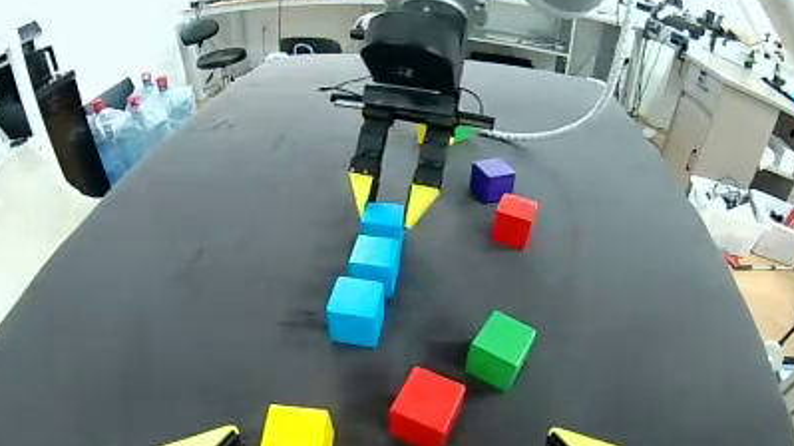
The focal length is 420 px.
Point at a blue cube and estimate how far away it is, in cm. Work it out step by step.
Position in the image: (357, 303)
Opposite edges: (351, 343), (359, 280)
Size in pixels = sqrt((359 - 351)^2 + (343 - 280)^2) = 64 px
Real size ≈ 4.0 cm
Depth = focal length * real size / size in pixels = 420 * 4.0 / 64 = 26.2 cm
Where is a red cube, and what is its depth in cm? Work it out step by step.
Position in the image: (426, 407)
Opposite edges: (397, 397), (454, 422)
Size in pixels = sqrt((454 - 397)^2 + (422 - 397)^2) = 62 px
Real size ≈ 3.1 cm
Depth = focal length * real size / size in pixels = 420 * 3.1 / 62 = 21.0 cm
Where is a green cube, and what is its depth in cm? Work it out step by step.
Position in the image: (502, 343)
Opposite edges: (483, 381), (514, 319)
Size in pixels = sqrt((514 - 483)^2 + (381 - 319)^2) = 69 px
Real size ≈ 4.1 cm
Depth = focal length * real size / size in pixels = 420 * 4.1 / 69 = 25.0 cm
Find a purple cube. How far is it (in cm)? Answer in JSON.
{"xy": [488, 174], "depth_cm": 36.3}
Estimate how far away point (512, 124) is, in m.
0.516
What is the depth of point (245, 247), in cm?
33.4
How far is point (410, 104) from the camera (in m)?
0.312
